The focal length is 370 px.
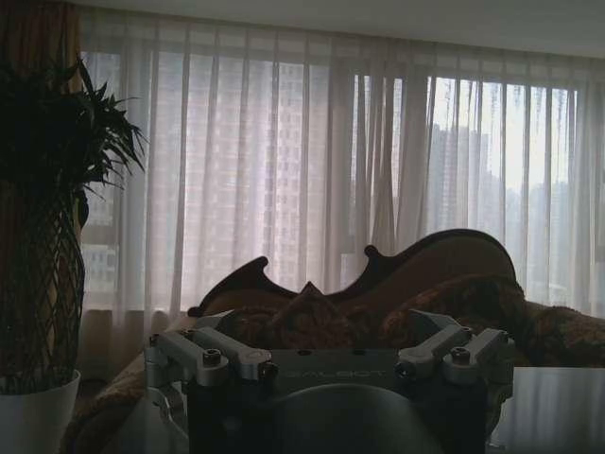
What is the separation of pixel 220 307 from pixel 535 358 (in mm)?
1354

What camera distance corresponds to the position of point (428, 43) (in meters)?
2.556

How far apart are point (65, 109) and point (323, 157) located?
146.1 cm

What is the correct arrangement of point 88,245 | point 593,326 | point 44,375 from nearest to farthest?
point 593,326, point 44,375, point 88,245

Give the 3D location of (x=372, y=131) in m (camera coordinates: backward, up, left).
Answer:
(-2.486, 0.654, -0.468)

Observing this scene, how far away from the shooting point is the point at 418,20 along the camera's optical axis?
2.093 metres

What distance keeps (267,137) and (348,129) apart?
543mm

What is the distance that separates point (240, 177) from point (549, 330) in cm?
183.5

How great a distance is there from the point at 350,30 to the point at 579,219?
209.1cm

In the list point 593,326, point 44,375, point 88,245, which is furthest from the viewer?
point 88,245

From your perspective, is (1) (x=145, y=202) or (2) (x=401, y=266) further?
(1) (x=145, y=202)

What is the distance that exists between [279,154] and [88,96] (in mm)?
1129

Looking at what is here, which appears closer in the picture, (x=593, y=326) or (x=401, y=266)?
(x=593, y=326)

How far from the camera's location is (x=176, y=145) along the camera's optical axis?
92.74 inches

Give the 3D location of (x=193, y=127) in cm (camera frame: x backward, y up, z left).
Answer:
(-236.6, 65.3, 70.1)

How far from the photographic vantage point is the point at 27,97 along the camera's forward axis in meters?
1.444

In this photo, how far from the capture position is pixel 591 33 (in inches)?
84.02

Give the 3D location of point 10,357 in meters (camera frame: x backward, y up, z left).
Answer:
(-1.506, -0.524, 1.197)

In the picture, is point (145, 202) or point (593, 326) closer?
point (593, 326)

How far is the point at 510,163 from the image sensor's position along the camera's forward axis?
8.529 feet

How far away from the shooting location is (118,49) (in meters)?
2.326

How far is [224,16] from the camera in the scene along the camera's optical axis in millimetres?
2193

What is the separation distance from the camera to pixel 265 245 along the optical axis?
2413 millimetres
